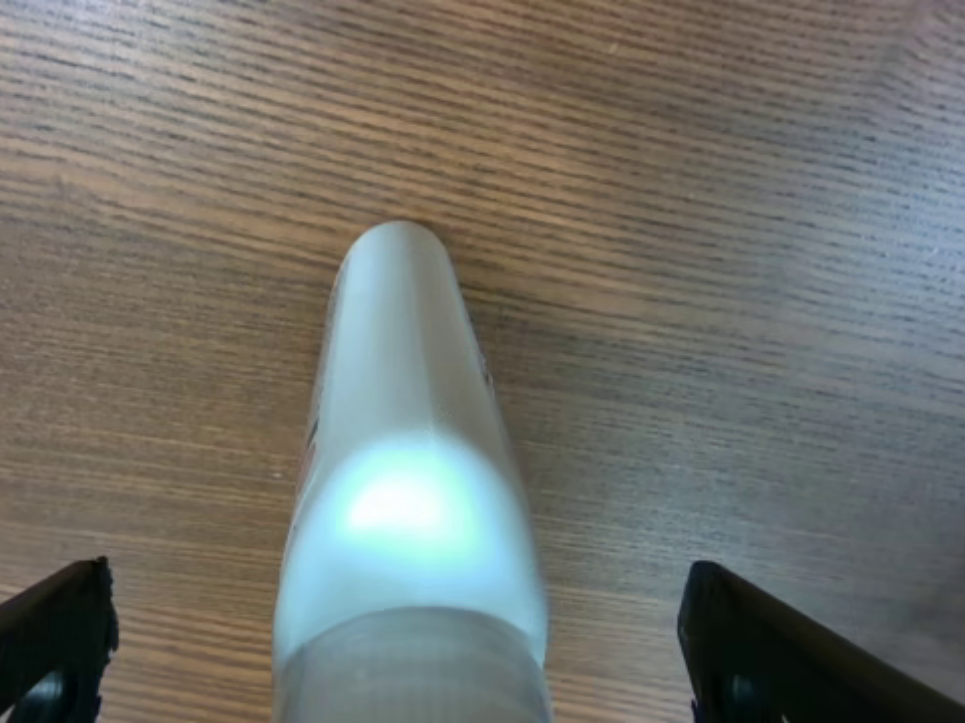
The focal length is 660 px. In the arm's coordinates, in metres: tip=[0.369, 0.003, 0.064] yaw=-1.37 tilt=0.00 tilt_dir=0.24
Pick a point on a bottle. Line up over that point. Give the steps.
Bottle: at (411, 609)
Going straight down, the gripper lands at: (399, 365)
Error right in the image ≈ 0.001 m
Error up in the image ≈ 0.022 m (measured parallel to the ground, though from here the point appears below the landing spot)
Image right, in the arm's axes = (cos(yaw), sin(yaw)) = (cos(-1.37), sin(-1.37)) = (0.199, -0.980)
Image up, in the arm's axes = (-sin(yaw), cos(yaw)) = (0.980, 0.199)
Move = error right · image right + error up · image up = 0.001 · (0.199, -0.980) + 0.022 · (0.980, 0.199) = (0.022, 0.003) m
Goal = tip + move = (0.369, 0.003) + (0.022, 0.003) = (0.391, 0.006) m
Distance to move = √(0.022² + 0.003²) = 0.022 m
Lined up before the move (within 0.02 m)? 0.022 ≥ 0.02, so no
